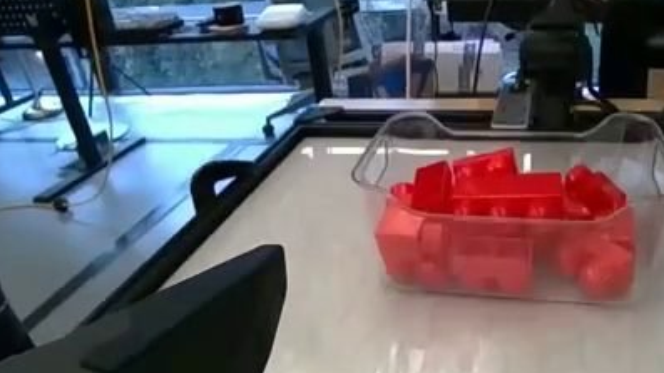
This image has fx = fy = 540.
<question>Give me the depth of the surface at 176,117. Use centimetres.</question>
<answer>~359 cm</answer>
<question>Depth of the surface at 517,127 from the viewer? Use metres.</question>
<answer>~0.70 m</answer>
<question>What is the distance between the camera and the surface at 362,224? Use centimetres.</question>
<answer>~58 cm</answer>
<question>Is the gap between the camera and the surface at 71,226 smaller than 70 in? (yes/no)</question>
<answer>No</answer>
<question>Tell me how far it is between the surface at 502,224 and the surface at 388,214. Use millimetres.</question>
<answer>~99 mm</answer>
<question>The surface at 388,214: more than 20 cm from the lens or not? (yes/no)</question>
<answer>Yes</answer>
